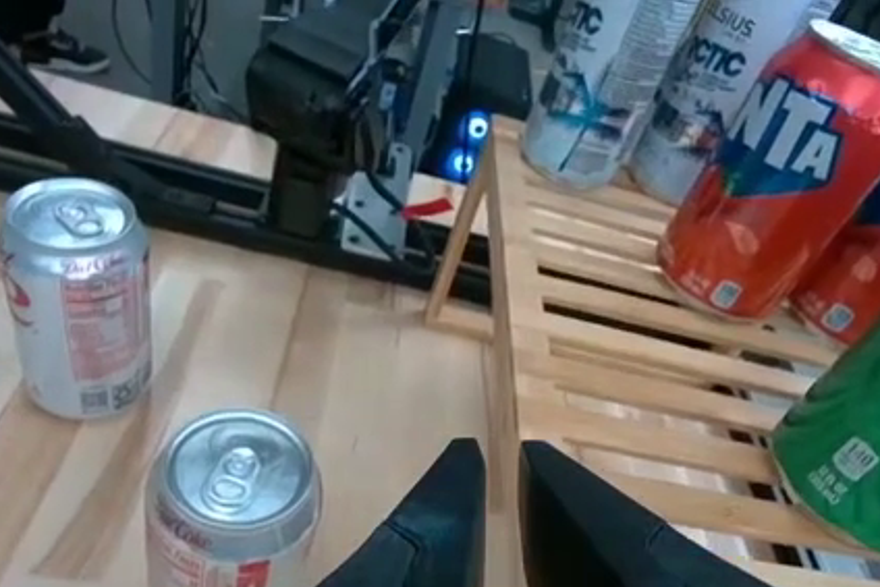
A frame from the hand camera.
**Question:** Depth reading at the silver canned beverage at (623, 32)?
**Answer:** 0.326m

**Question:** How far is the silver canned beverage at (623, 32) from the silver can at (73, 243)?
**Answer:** 0.276m

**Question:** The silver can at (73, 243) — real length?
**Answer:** 0.126m

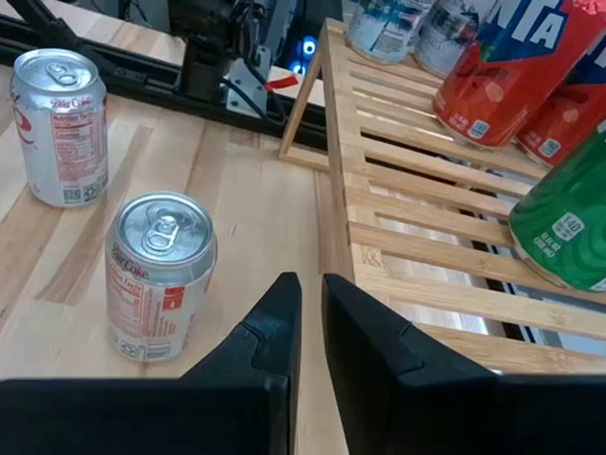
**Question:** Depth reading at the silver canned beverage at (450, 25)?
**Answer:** 0.345m

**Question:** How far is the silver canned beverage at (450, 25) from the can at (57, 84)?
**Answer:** 0.314m

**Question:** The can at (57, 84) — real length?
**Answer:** 0.126m

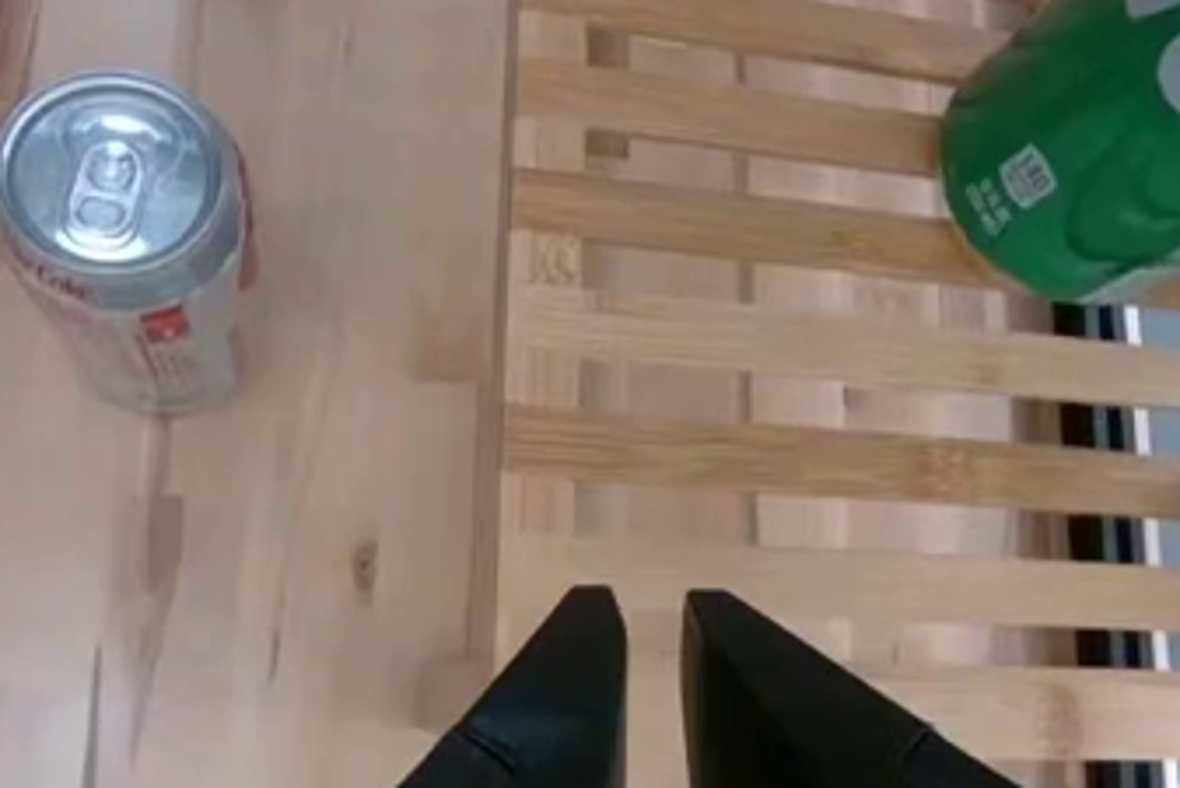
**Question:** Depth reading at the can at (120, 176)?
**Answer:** 0.277m

